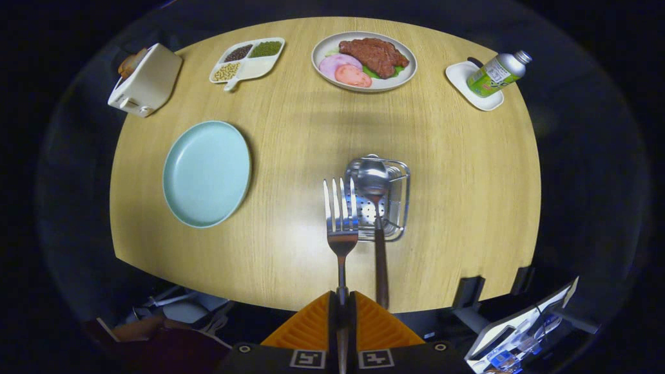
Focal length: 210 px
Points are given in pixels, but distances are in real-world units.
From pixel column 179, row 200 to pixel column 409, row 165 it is 0.423 meters.
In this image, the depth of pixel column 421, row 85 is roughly 0.338 meters.
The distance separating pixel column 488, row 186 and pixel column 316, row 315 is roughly 0.374 meters.
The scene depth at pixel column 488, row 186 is 0.311 meters.
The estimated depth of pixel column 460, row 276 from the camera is 0.299 meters.
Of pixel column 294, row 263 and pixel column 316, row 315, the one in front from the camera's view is pixel column 316, row 315.
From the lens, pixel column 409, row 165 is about 0.322 meters away.
